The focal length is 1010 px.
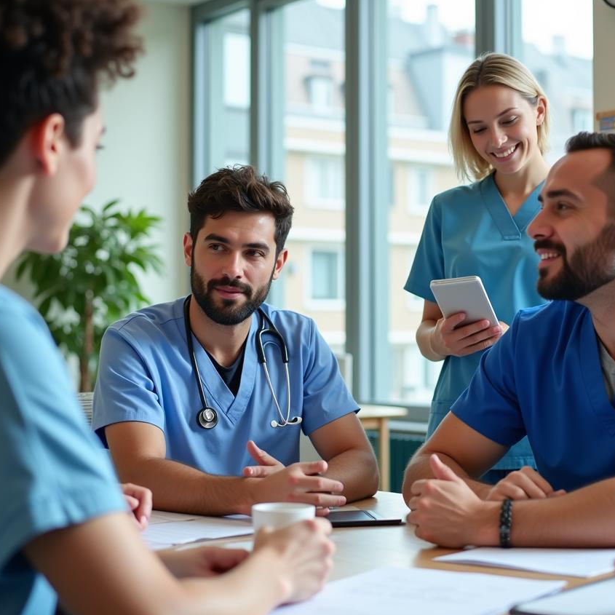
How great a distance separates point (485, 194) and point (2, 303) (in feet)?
6.11

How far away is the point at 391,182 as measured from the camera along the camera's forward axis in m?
4.70

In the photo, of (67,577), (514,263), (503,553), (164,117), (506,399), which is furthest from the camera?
(164,117)

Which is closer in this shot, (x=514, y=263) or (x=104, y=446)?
(x=104, y=446)

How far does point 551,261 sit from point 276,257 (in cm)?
71

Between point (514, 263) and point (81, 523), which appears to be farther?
point (514, 263)

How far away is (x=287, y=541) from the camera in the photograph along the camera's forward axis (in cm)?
112

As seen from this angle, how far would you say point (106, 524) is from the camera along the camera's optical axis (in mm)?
847

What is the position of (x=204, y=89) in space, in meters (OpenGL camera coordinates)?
(-0.58, 1.22, -5.64)

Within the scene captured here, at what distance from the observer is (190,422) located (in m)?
2.01

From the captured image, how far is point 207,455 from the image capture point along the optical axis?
201 centimetres

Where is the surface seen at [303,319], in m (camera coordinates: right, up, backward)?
(-0.01, -0.03, -2.24)

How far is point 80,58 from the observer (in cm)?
95

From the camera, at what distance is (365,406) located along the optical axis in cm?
421

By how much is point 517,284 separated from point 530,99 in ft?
1.54

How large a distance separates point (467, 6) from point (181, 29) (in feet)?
6.58

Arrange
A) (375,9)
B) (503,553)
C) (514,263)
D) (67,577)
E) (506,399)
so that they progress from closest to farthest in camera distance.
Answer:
(67,577) < (503,553) < (506,399) < (514,263) < (375,9)

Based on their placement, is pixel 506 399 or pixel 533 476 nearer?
pixel 533 476

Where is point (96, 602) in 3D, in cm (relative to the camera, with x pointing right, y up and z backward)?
(-17, -24, -83)

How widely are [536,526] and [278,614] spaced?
46cm

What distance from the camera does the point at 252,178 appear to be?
2.18 metres

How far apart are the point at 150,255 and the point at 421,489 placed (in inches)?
144

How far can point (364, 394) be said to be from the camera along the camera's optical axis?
4.63 metres
